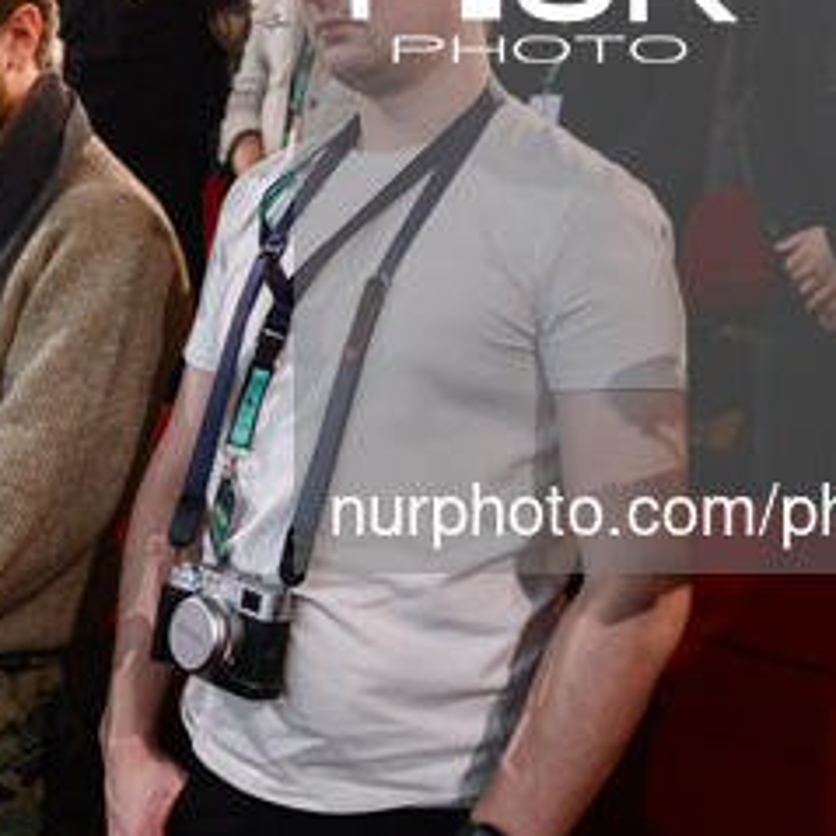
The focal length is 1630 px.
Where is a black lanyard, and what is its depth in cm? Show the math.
Position in the image: (281, 323)
Edge pixels: (183, 547), (491, 85)
Apparent size = √((491 - 183)² + (547 - 85)²) = 555 px
Actual size ≈ 44.9 cm
Depth = focal length × actual size / apparent size = 1630 × 44.9 / 555 = 131.9 cm
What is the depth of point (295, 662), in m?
1.250
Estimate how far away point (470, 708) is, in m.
1.219
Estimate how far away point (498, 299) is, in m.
1.230
